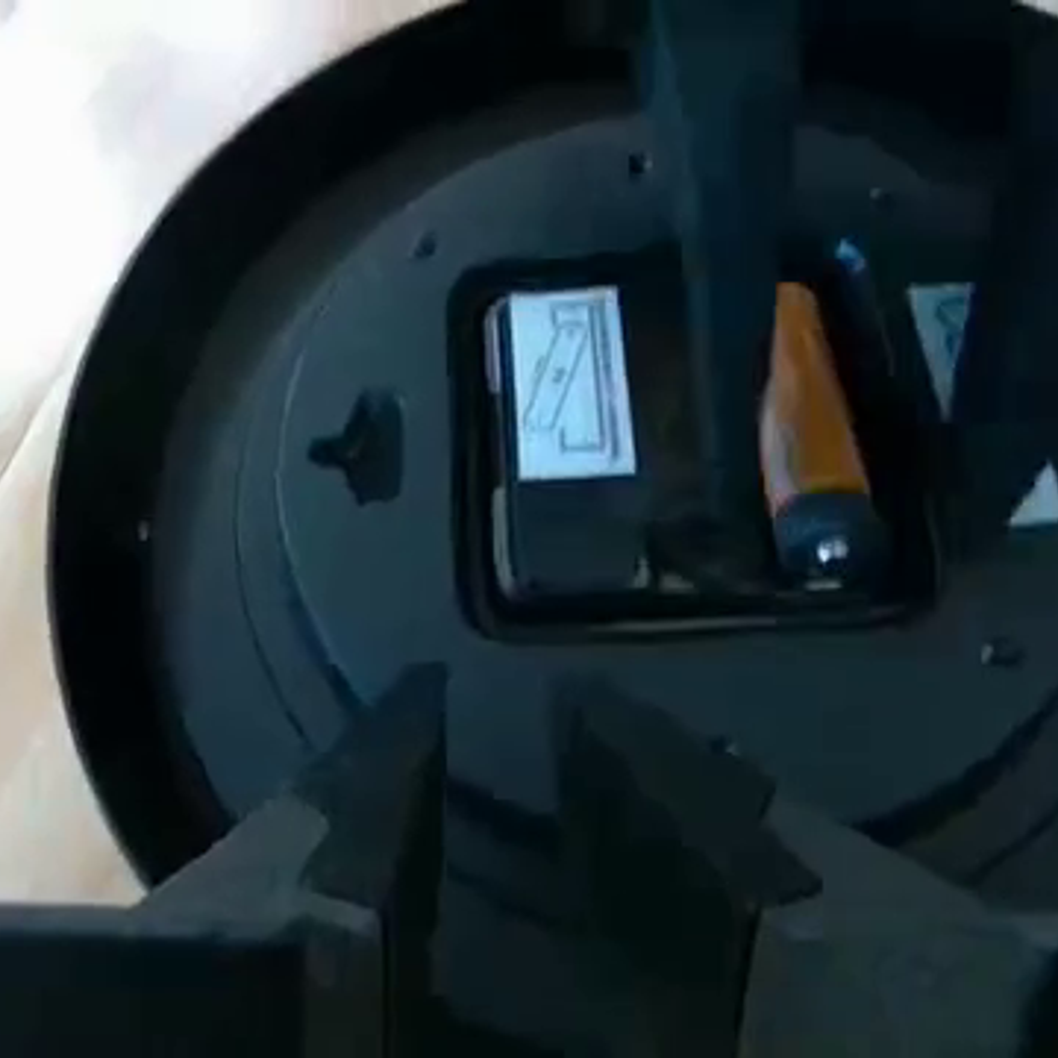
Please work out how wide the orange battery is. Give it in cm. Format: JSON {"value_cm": 1.3}
